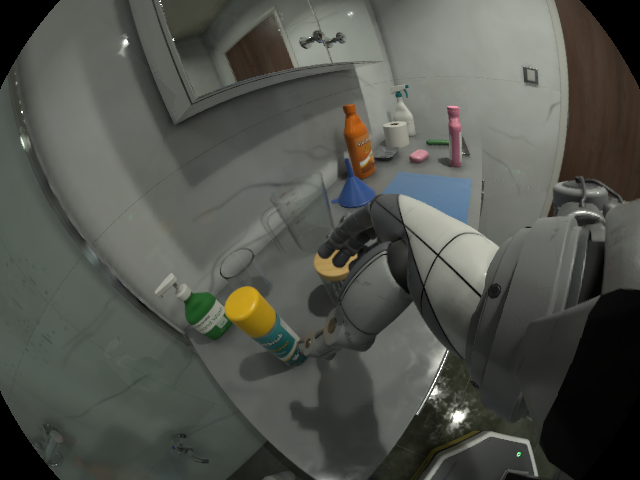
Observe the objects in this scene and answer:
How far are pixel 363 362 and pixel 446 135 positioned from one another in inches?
41.51

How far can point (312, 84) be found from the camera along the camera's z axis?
1.807 feet

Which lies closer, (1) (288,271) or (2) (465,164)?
(1) (288,271)

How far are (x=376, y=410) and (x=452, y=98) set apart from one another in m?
1.334

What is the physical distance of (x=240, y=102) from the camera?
0.408 meters

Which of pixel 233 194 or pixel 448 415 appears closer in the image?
pixel 233 194

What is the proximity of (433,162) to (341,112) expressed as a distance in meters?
0.381

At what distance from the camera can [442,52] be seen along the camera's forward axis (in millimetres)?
663

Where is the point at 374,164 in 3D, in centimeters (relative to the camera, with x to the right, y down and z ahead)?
(19.2, -26.6, 70.3)

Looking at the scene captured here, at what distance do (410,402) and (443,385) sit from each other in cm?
94.3

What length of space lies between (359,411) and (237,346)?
0.251 m

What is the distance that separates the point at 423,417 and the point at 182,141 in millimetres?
1381

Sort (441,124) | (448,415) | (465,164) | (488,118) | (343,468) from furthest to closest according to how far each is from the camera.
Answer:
(441,124) → (488,118) → (448,415) → (465,164) → (343,468)

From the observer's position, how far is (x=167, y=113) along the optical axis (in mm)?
294

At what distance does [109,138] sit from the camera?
0.718 ft

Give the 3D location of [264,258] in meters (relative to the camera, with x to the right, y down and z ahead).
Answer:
(-0.142, 0.047, 0.531)

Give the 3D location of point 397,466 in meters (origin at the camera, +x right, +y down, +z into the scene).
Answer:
(0.365, 1.066, 0.542)

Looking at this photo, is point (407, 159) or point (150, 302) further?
point (407, 159)

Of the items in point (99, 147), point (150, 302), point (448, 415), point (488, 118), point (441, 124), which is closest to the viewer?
point (99, 147)

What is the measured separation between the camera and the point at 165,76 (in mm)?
216

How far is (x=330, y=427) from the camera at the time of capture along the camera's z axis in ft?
0.691

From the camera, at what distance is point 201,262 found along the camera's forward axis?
438 mm

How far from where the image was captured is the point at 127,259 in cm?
30.0
